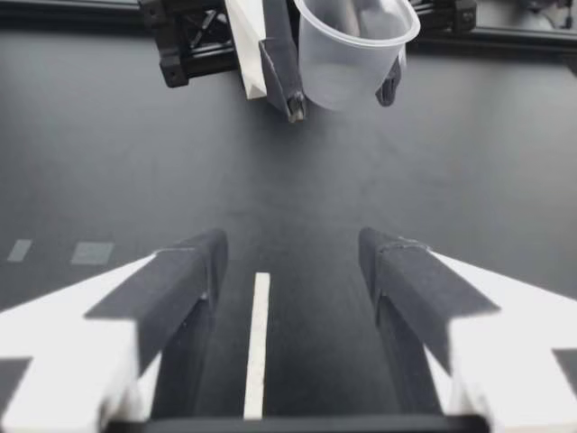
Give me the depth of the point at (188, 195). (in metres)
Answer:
~0.419 metres
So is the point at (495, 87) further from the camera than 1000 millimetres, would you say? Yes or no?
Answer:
no
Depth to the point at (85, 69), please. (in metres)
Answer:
~0.542 metres
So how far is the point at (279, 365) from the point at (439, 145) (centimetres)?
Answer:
~25.1 centimetres
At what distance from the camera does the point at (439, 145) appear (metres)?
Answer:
~0.483 metres
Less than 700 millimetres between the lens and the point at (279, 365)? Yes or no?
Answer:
yes
